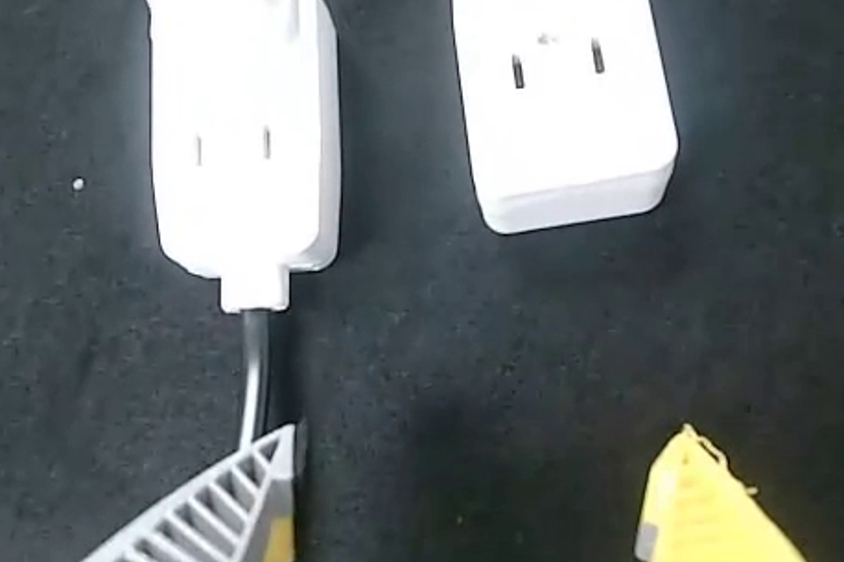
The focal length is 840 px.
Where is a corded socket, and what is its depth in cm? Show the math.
Position in the image: (244, 129)
Opposite edges: (153, 138), (338, 138)
Span in the image = 338 - 153 = 185 px
Actual span ≈ 3.1 cm
Depth = focal length × actual span / span in the image = 840 × 3.1 / 185 = 14.1 cm
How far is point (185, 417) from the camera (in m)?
0.152
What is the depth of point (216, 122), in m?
0.137
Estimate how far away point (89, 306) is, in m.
0.159
